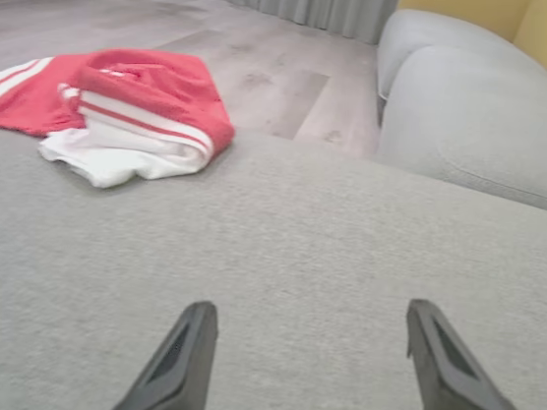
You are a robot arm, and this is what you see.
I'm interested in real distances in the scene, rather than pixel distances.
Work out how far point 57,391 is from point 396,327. 15.9 cm
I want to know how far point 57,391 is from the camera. 18.5 cm
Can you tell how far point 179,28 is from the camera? 262.2 cm
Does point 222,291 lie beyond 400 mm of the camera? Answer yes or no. no
